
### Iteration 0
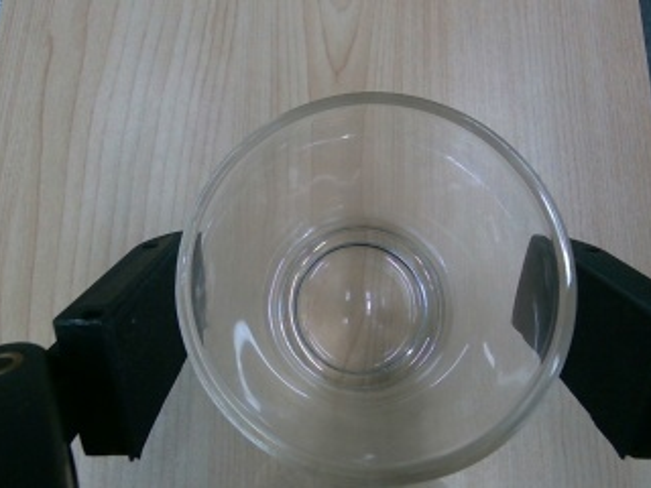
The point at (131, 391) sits 0.07 metres from the camera.

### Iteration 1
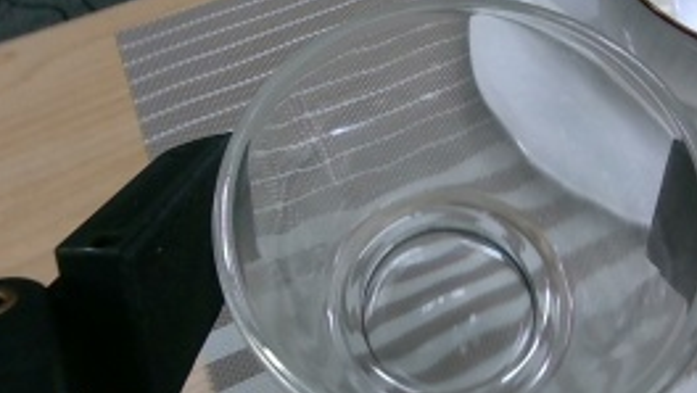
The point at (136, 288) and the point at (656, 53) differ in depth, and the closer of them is the point at (136, 288).
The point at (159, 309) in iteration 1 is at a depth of 0.08 metres.

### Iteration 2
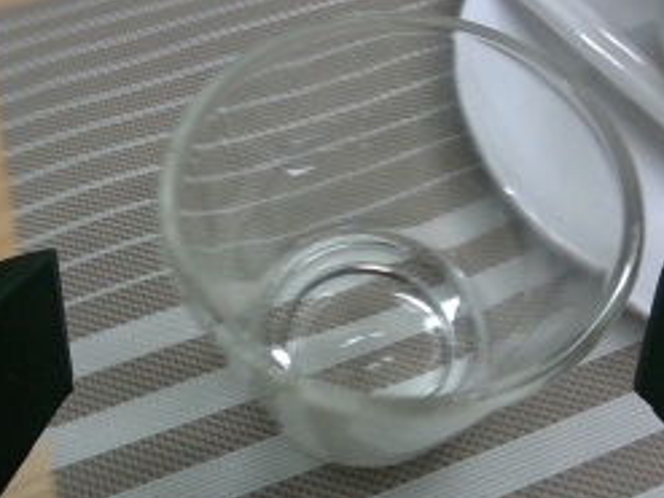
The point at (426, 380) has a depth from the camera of 0.16 metres.

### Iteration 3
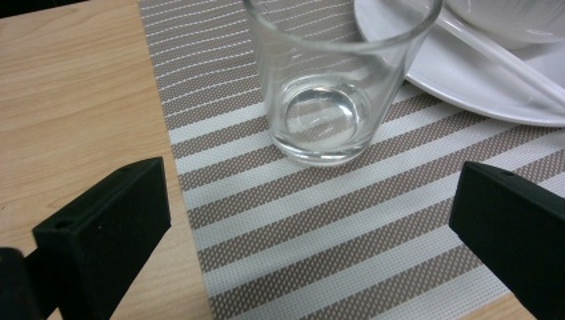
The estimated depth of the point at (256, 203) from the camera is 0.16 metres.
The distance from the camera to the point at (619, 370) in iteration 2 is 0.16 metres.
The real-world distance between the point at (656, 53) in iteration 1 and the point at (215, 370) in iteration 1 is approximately 0.20 metres.
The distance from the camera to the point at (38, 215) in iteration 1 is 0.26 metres.
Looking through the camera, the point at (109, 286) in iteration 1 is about 0.07 metres away.
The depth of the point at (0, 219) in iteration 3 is 0.15 metres.
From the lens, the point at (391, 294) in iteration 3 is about 0.13 metres away.
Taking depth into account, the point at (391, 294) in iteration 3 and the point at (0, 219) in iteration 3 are 0.20 metres apart.
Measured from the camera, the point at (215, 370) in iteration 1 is 0.22 metres away.
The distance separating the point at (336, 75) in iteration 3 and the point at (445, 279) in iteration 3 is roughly 0.11 metres.
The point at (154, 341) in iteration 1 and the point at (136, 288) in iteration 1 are 0.01 metres apart.
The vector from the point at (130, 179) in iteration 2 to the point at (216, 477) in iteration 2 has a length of 0.10 metres.
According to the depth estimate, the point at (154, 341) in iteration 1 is 0.08 metres from the camera.
